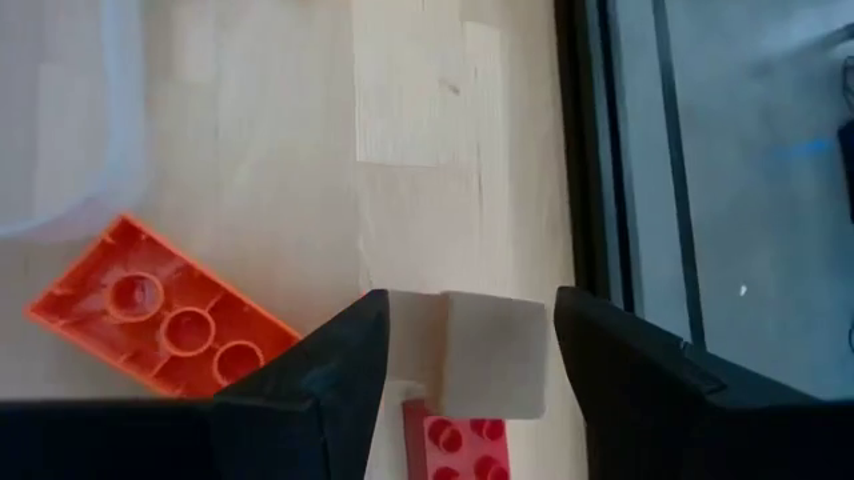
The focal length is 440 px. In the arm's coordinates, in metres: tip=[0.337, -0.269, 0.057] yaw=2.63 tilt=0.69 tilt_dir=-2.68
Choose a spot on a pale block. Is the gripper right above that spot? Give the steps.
Pale block: at (494, 354)
Going straight down, the gripper lands at: (467, 315)
Gap right in the picture ≈ 0.006 m
Gap up in the picture ≈ -0.009 m
Picture right, in the arm's axes = (cos(yaw), sin(yaw)) = (cos(2.63), sin(2.63)) = (-0.872, 0.490)
Picture up, in the arm's axes = (-sin(yaw), cos(yaw)) = (-0.490, -0.872)
Move = gap right × picture right + gap up × picture up = 0.006 × (-0.872, 0.490) + (-0.009) × (-0.490, -0.872) = (-0.001, 0.011) m
Goal = tip + move = (0.337, -0.269) + (-0.001, 0.011) = (0.336, -0.258) m
Length of the move = √((-0.001)² + 0.011²) = 0.011 m
Lined up (within 0.02 m)? 0.011 < 0.02, so yes
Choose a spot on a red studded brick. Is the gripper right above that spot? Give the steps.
Red studded brick: at (454, 440)
Going straight down, the gripper lands at: (467, 315)
Gap right in the picture ≈ 0.016 m (as if seen from straight overhead; perspective puts the point's pixel left of the landing spot)
Gap up in the picture ≈ -0.039 m
Picture right, in the arm's axes = (cos(yaw), sin(yaw)) = (cos(2.63), sin(2.63)) = (-0.872, 0.490)
Picture up, in the arm's axes = (-sin(yaw), cos(yaw)) = (-0.490, -0.872)
Move = gap right × picture right + gap up × picture up = 0.016 × (-0.872, 0.490) + (-0.039) × (-0.490, -0.872) = (0.005, 0.042) m
Goal = tip + move = (0.337, -0.269) + (0.005, 0.042) = (0.342, -0.227) m
Length of the move = √(0.005² + 0.042²) = 0.042 m
Lined up (within 0.02 m)? 0.042 ≥ 0.02, so no
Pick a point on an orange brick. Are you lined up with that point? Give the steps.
Orange brick: at (159, 314)
Going straight down, the gripper lands at: (467, 315)
Gap right in the picture ≈ -0.071 m
Gap up in the picture ≈ 0.000 m
Picture right, in the arm's axes = (cos(yaw), sin(yaw)) = (cos(2.63), sin(2.63)) = (-0.872, 0.490)
Picture up, in the arm's axes = (-sin(yaw), cos(yaw)) = (-0.490, -0.872)
Move = gap right × picture right + gap up × picture up = -0.071 × (-0.872, 0.490) + 0.000 × (-0.490, -0.872) = (0.062, -0.035) m
Goal = tip + move = (0.337, -0.269) + (0.062, -0.035) = (0.399, -0.304) m
Length of the move = √(0.062² + (-0.035)²) = 0.071 m
Lined up (within 0.02 m)? 0.071 ≥ 0.02, so no
